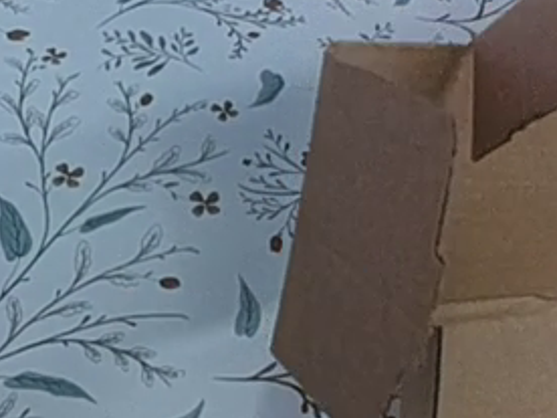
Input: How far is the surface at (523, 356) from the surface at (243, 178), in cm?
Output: 15 cm
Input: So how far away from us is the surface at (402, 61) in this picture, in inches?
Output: 7 in
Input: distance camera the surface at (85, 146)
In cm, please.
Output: 31 cm
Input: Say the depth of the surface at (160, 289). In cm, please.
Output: 28 cm
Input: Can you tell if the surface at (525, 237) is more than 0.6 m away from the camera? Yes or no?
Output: no
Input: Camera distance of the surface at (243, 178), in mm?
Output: 312 mm
